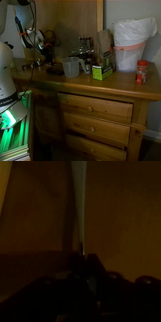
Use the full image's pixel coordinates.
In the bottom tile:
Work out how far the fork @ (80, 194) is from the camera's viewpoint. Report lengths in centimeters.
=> 17.6 cm
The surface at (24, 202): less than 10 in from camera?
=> yes
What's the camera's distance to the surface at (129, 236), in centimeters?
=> 18.4 cm
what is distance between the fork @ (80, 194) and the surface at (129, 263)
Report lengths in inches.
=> 2.8 in
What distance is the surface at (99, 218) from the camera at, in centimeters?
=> 18.3 cm
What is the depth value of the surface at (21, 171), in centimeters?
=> 17.9 cm
